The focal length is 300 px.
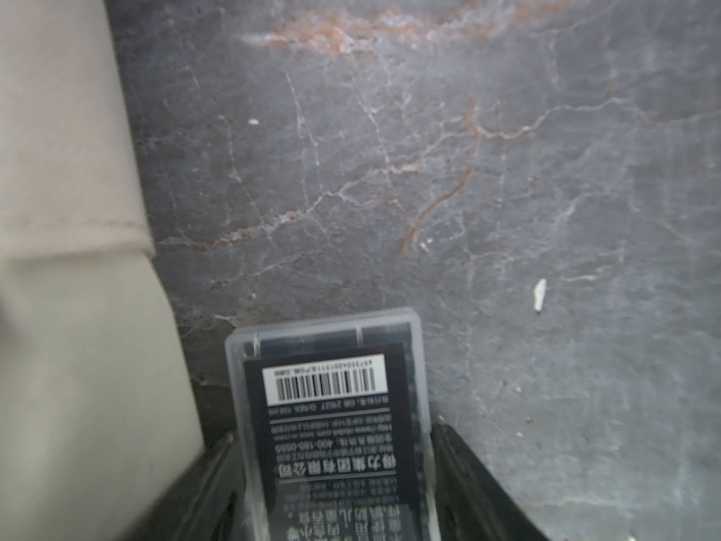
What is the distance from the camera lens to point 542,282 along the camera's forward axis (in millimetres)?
95

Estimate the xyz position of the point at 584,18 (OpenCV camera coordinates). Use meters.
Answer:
(0.061, -0.064, 0.088)

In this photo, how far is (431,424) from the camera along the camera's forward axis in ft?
0.319

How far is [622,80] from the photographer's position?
0.090 m

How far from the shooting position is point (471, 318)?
95mm

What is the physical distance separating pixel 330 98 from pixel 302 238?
0.129 ft

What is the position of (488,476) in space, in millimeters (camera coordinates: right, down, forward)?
(28, 43, 70)

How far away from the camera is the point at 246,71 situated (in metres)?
0.087

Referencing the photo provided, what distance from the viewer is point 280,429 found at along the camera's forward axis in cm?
8.7

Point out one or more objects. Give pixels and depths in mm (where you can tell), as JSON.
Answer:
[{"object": "school supplies", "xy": [329, 467], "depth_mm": 87}, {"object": "backpack", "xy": [31, 327]}]

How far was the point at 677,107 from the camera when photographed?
0.091 meters

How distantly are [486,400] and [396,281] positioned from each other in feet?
0.146

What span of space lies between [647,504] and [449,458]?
7.5 centimetres

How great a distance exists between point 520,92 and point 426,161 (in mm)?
31

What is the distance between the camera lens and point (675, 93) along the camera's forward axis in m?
0.090
